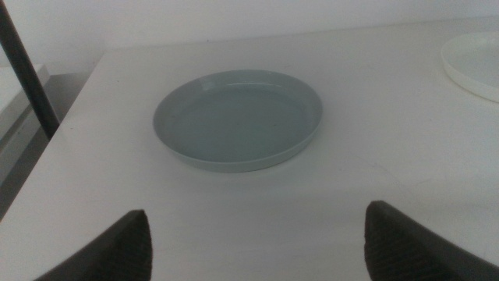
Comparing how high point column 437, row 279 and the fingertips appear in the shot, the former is lower.
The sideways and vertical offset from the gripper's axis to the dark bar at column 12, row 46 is 25 cm left and 3 cm up.
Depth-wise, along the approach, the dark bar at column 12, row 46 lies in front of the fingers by 28 cm.
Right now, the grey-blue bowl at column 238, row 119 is 29 cm from the gripper tips.
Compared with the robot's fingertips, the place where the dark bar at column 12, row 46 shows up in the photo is higher.
